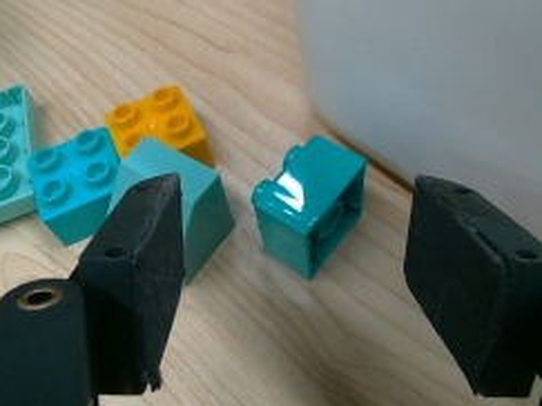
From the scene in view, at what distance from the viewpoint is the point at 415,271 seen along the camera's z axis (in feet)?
0.32

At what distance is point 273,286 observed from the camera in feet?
0.52

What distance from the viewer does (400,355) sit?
0.472 ft

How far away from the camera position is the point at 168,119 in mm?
175

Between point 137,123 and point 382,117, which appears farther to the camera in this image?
point 137,123

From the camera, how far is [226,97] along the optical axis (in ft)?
0.68

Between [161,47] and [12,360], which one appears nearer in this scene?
[12,360]

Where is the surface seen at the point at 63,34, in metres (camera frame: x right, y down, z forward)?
(-0.108, -0.087, 0.246)

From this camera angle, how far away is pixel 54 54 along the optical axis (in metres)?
0.24

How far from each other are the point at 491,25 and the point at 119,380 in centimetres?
9.5

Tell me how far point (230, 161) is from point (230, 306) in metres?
0.06

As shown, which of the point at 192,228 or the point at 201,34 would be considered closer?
the point at 192,228

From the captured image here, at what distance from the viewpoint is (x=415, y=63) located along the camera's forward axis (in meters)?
0.12

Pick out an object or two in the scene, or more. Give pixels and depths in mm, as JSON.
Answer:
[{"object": "teal brick", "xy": [311, 206], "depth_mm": 138}, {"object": "orange brick", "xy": [159, 123], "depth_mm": 178}, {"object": "blue brick", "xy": [74, 179], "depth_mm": 169}]

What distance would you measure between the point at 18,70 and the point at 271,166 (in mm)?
144

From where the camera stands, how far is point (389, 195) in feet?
0.57

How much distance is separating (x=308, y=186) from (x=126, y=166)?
0.192 feet

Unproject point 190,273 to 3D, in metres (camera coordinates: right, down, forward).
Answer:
(-0.027, 0.023, 0.161)
